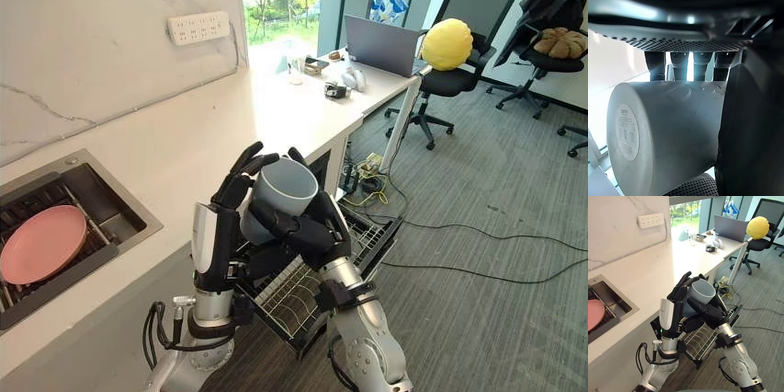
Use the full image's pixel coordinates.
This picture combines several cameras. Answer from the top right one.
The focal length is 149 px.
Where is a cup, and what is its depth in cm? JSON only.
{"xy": [661, 137], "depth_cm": 7.3}
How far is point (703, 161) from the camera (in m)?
0.083
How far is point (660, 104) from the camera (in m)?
0.079
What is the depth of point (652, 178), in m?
0.071
